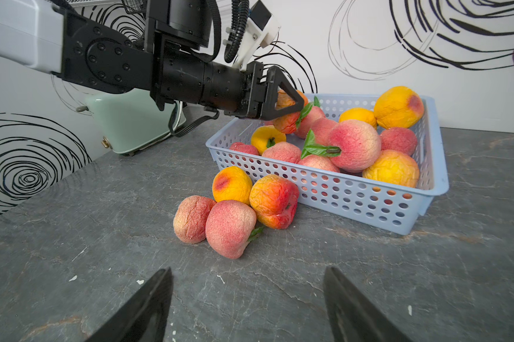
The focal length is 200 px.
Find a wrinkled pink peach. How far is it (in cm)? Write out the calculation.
Pixel: (231, 220)
Edges: (206, 220), (249, 235)
Size in the image = sqrt((249 - 206)**2 + (235 - 220)**2) = 46 px
Physical size ~ 5.7 cm
Depth = focal length * physical size / size in the image = 200 * 5.7 / 46 = 24.8 cm
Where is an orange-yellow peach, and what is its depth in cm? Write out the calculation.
Pixel: (274, 193)
Edges: (264, 224), (282, 178)
Size in the image = sqrt((282 - 264)**2 + (224 - 178)**2) = 49 px
Physical size ~ 6.5 cm
Depth = focal length * physical size / size in the image = 200 * 6.5 / 49 = 26.5 cm
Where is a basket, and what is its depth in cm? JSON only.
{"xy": [382, 205], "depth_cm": 24.2}
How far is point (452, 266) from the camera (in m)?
0.22
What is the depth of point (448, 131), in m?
0.40
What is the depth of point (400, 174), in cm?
25.8
